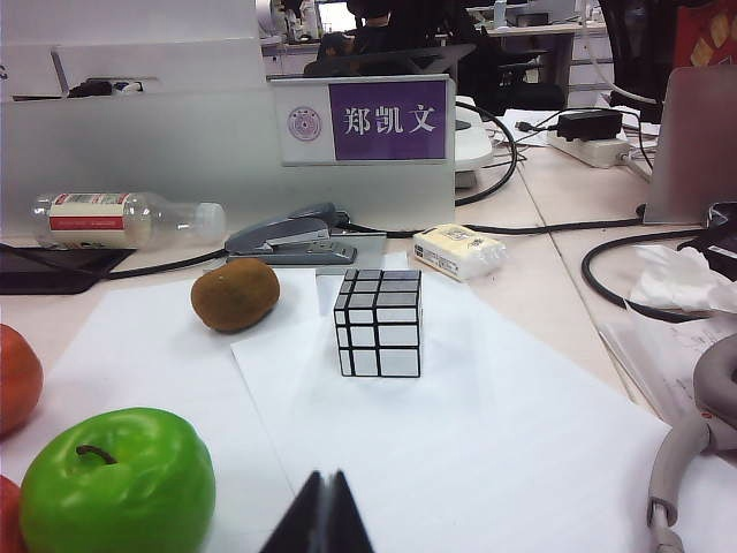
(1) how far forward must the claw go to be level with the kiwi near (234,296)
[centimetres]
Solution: 29.1cm
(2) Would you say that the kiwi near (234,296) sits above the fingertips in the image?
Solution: Yes
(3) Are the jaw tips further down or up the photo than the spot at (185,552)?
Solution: Up
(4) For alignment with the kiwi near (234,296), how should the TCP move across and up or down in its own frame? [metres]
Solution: Left by 0.112m, down by 0.157m
